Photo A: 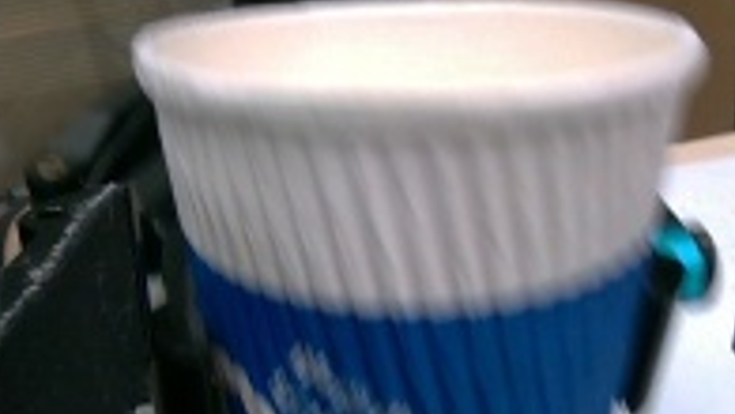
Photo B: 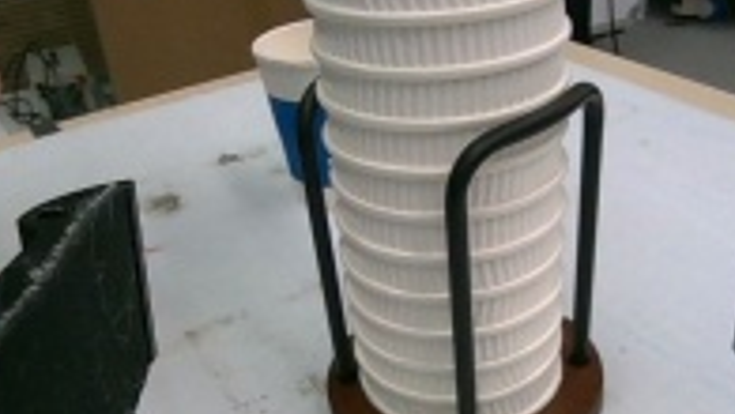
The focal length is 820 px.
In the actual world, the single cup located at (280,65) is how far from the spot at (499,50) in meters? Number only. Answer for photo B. 0.265
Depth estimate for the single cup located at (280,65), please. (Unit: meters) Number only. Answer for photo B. 0.472
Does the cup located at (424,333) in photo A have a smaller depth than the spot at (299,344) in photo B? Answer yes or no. yes
